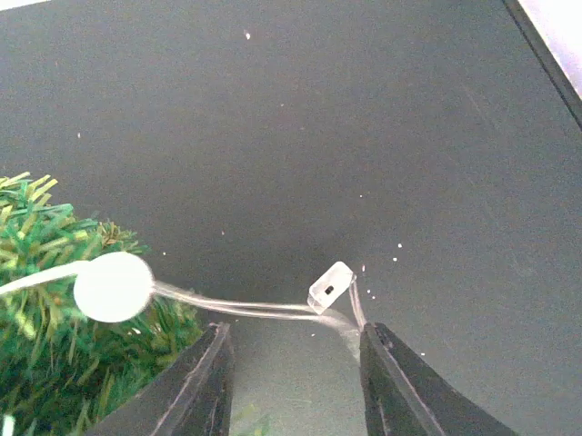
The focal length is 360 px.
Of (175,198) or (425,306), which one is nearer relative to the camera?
(425,306)

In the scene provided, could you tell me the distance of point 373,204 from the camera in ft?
1.14

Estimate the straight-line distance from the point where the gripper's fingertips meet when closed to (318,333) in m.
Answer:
0.23

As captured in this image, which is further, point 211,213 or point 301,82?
point 301,82

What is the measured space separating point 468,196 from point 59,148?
1.439 feet

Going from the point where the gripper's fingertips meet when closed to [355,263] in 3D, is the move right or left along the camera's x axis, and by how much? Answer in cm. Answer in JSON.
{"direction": "right", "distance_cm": 6.0}

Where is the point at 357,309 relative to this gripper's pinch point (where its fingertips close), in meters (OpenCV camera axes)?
(0.060, 0.047, 0.219)

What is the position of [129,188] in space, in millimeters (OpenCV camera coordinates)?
(-165, -32, 371)

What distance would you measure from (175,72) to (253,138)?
0.14m

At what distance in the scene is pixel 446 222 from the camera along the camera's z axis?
337 millimetres

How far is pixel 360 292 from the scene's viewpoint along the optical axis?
320 mm

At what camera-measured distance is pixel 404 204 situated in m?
0.35

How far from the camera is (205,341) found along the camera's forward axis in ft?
0.26

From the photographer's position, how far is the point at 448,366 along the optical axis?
0.964 feet

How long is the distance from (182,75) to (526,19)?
0.45 meters

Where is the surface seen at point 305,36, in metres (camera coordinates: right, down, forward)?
(0.021, -0.221, 0.428)

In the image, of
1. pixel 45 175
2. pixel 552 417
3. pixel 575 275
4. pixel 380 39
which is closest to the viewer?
pixel 552 417

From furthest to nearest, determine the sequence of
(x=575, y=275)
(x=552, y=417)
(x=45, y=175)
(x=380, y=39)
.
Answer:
(x=380, y=39) > (x=45, y=175) > (x=575, y=275) > (x=552, y=417)

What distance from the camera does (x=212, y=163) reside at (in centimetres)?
37.5

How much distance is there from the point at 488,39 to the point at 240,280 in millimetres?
393

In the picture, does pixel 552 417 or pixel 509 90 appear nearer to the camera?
pixel 552 417

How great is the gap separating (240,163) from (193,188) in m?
0.06

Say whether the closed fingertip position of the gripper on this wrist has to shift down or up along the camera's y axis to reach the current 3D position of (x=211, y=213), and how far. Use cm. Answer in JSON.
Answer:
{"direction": "up", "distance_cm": 3.9}

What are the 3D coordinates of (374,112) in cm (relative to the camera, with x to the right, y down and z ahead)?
(9.4, -11.6, 38.4)

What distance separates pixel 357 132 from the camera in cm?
37.7

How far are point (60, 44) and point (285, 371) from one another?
1.571ft

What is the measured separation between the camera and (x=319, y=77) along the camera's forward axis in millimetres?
405
